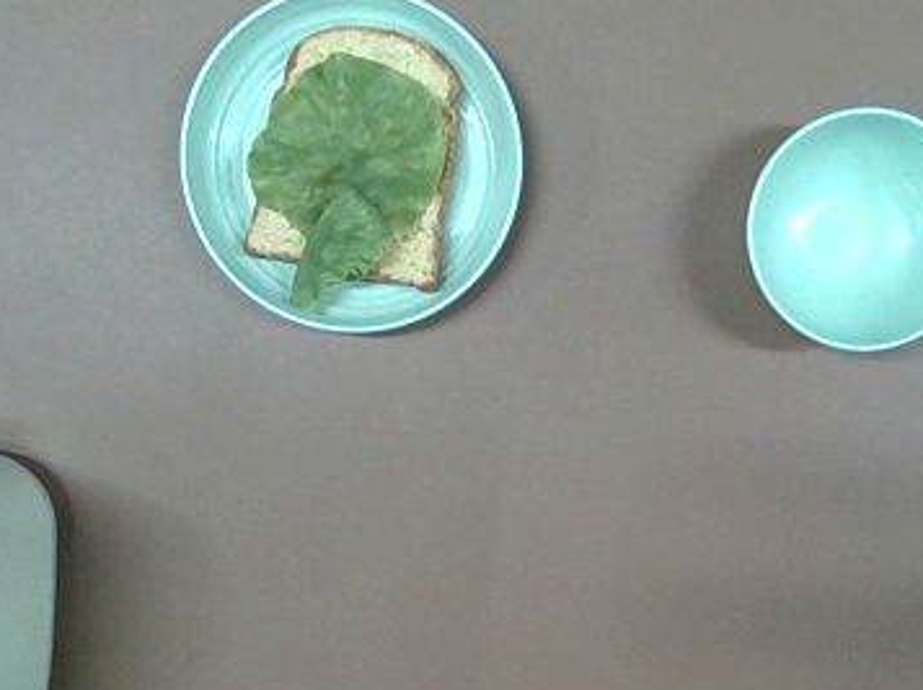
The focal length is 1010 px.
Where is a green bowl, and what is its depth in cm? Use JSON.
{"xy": [864, 220], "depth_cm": 60.8}
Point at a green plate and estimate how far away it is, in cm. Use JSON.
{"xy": [226, 109], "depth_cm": 59.1}
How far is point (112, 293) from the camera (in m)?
0.613
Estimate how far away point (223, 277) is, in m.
0.614
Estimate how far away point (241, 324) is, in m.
0.616
